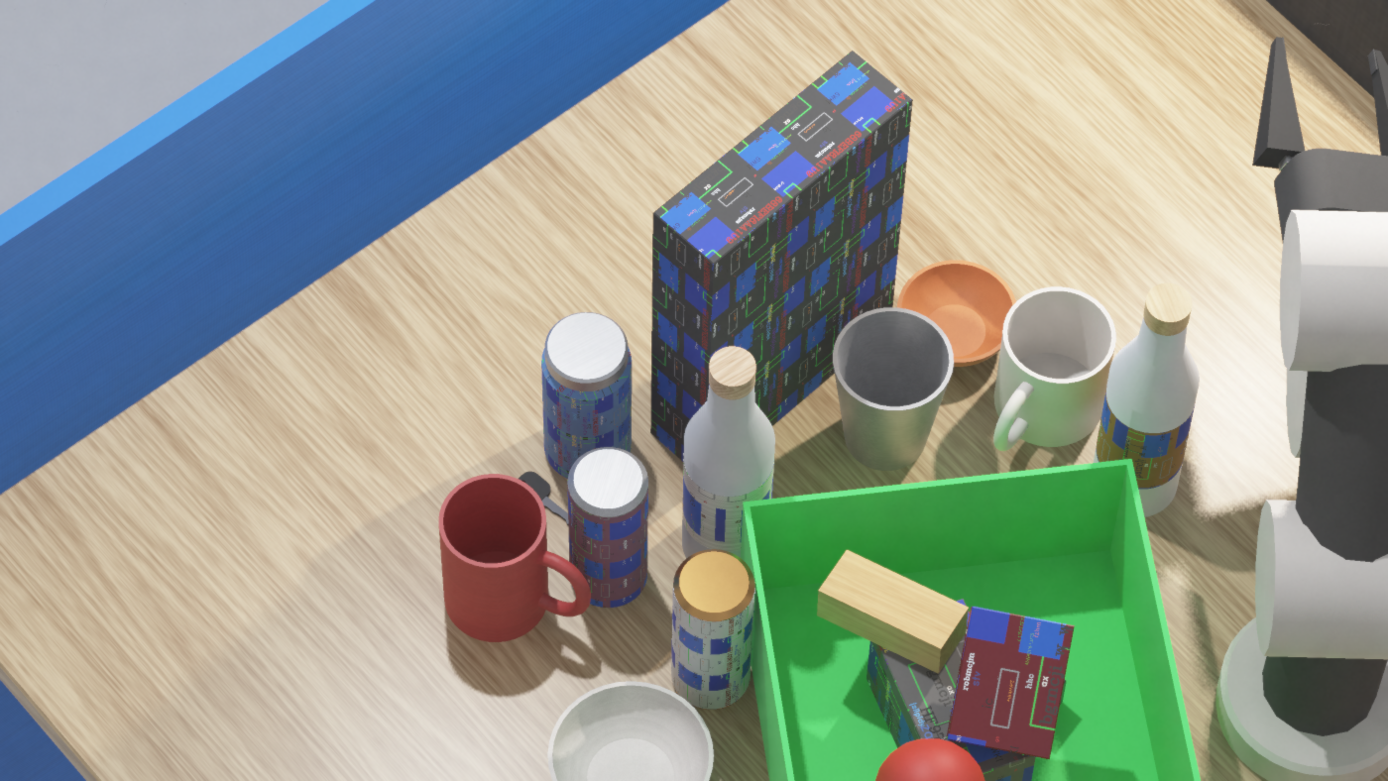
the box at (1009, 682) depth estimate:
2.88 m.
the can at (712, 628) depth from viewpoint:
2.90 m.
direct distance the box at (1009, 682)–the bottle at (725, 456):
0.24 m.
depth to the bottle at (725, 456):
2.93 m.
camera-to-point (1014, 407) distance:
3.05 m.
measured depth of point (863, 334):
3.06 m.
